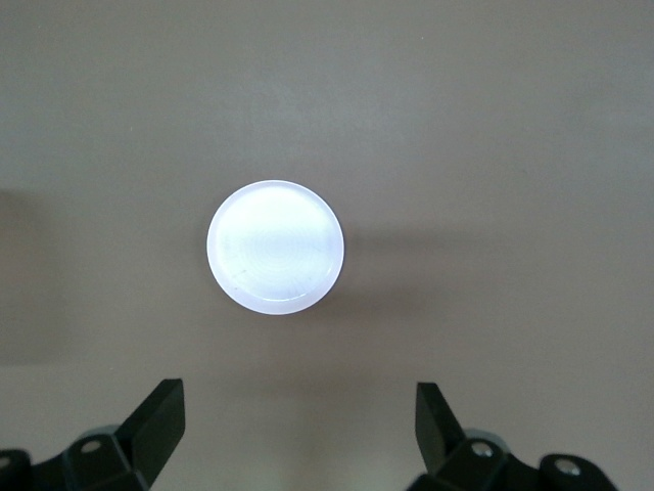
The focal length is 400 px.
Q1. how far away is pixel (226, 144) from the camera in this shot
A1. 0.527 m

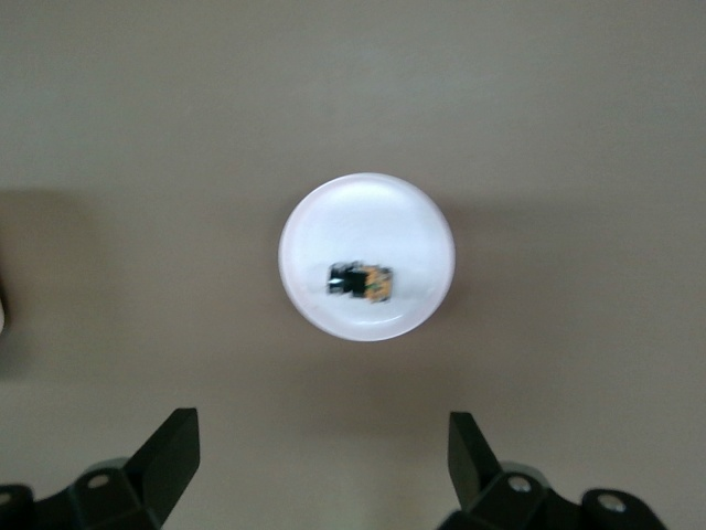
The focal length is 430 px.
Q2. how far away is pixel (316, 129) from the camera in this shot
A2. 0.444 m

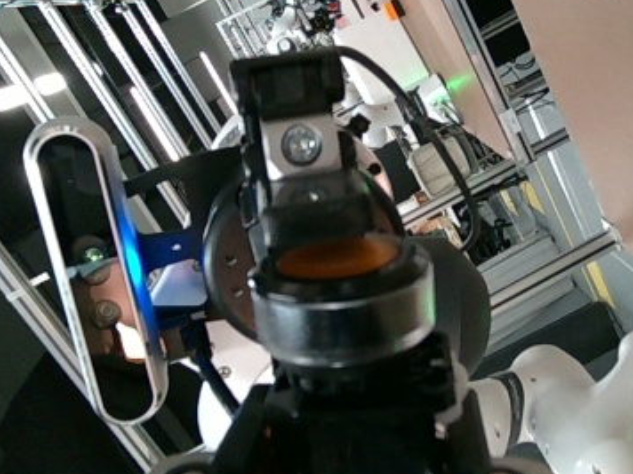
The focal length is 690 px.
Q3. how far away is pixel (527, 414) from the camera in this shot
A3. 0.869 m

